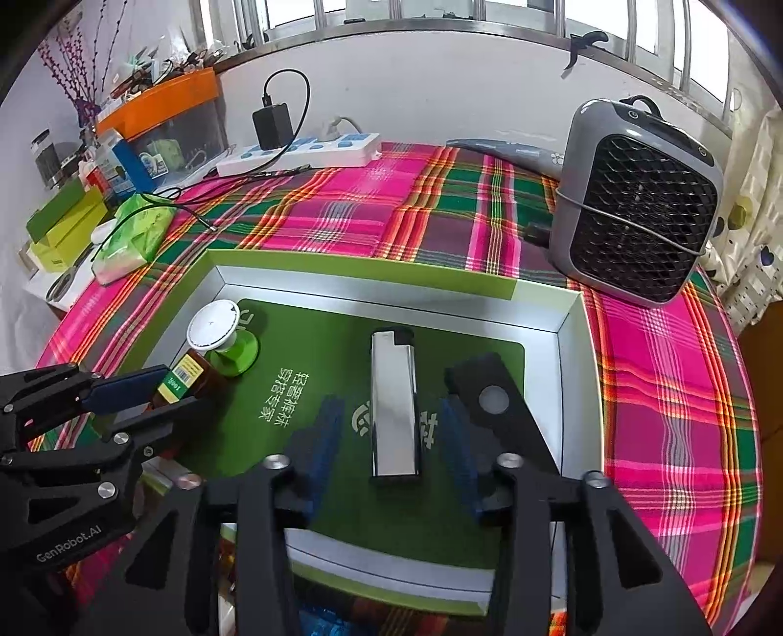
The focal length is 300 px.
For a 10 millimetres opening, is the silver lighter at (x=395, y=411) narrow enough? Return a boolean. False
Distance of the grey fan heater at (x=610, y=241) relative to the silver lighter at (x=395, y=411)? About 161 millimetres apart.
